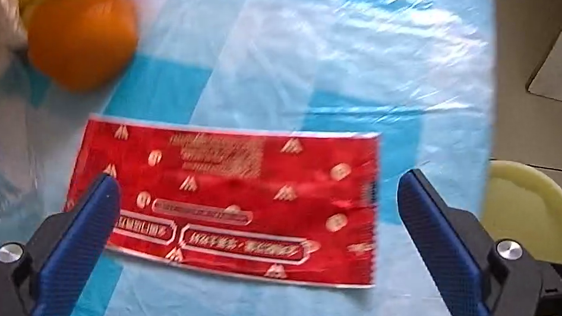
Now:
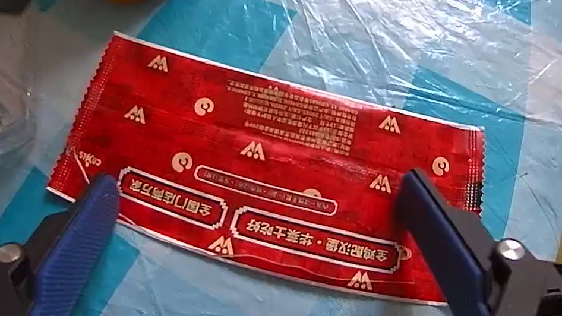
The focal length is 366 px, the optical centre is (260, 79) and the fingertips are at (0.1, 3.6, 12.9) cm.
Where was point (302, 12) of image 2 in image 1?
[217, 68]
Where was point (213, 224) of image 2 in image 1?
[168, 240]
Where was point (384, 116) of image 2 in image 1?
[286, 140]
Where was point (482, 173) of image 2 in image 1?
[378, 172]
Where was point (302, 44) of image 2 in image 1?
[218, 94]
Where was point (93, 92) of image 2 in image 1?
[80, 162]
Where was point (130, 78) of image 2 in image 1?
[104, 147]
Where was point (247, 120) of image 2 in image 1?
[184, 163]
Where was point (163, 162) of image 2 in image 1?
[131, 201]
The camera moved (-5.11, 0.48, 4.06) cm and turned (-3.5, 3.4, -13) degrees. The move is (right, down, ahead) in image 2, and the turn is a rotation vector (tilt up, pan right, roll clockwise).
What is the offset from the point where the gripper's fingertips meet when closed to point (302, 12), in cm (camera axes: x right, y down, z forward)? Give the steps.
Same point in image 1: (217, 68)
Lens distortion: small
Corrected for the turn = (217, 68) rotated by (3.5, -3.4, 13) degrees = (201, 34)
Parallax in x = 201 - 302 = -101 px
Pixels from centre = 201 - 260 = -59 px
Depth = (focal length * move right - pixels from centre * move ahead) / parallax = (366 * (-5.11) - (-59) * 4.06) / (-101) = (-1870.26 - (-239.54)) / (-101) = -1630.72 / (-101) = 16.1 cm
Right of the camera = (x - centre x) * depth / focal length = (302 - 260) * 16.1 / 366 = 1.8 cm
Down from the camera = (y - centre y) * depth / focal length = (12 - 79) * 16.1 / 366 = -2.9 cm
From the fingertips = (right, down, depth) - fingertips = (1.8, -2.9, 16.1) - (0.1, 3.6, 12.9) = (1.7, -6.5, 3.2) cm
Between the fingers? no
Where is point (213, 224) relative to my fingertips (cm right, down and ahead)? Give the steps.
Same point in image 1: (168, 240)
Lens distortion: too large to triangulate
Estimated depth ~ 11.3 cm
Right of the camera ~ -1.5 cm
Down from the camera ~ 4.8 cm
From the fingertips = (right, down, depth) - fingertips = (-1.5, 4.8, 11.3) - (0.1, 3.6, 12.9) = (-1.6, 1.2, -1.6) cm
Between the fingers? yes
